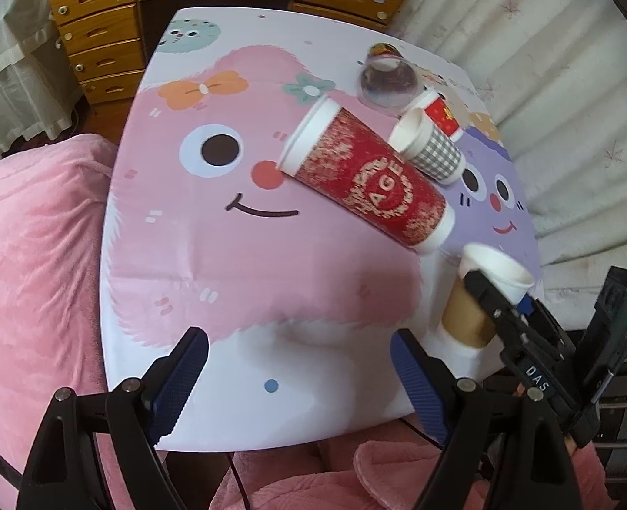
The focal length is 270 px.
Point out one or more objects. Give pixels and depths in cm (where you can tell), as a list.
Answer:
- grey checked cup (432, 146): 27.5 cm
- clear plastic cup (388, 83)
- small red cup (441, 114): 30.2 cm
- curtain (569, 88)
- tall red cup (365, 175): 21.9 cm
- pink blanket (25, 262)

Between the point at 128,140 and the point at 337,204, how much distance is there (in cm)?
25.5

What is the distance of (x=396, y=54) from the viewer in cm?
29.7

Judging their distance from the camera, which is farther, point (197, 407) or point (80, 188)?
point (80, 188)

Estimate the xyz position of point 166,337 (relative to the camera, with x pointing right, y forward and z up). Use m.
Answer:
(-0.132, 0.208, -0.075)

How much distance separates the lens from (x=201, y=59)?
0.285 m

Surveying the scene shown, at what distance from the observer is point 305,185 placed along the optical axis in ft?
0.920

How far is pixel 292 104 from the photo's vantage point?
304 mm

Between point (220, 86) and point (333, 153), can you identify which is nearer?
point (333, 153)

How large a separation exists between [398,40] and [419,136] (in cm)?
40.7

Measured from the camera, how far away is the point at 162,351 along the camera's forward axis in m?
0.204

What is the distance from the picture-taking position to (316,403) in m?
0.233

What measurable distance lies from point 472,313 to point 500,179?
37.8 cm

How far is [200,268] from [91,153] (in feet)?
1.220

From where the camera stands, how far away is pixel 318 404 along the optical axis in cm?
23.3

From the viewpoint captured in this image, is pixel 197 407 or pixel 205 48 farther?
pixel 205 48

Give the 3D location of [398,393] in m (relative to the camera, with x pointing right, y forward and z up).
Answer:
(0.096, 0.259, -0.153)

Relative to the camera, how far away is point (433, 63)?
18.14 inches
